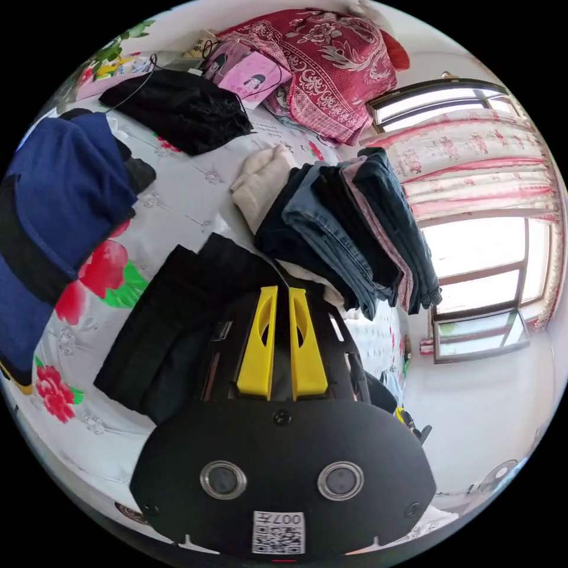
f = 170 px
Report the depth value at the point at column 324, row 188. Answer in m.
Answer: 0.249 m
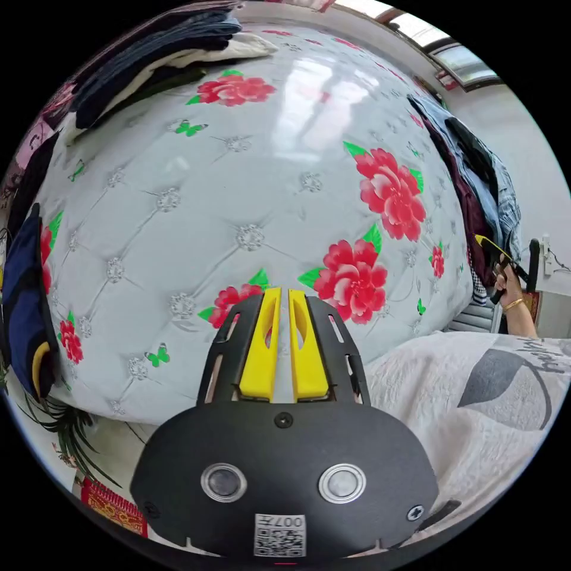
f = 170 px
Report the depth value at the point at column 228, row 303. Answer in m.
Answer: 0.201 m
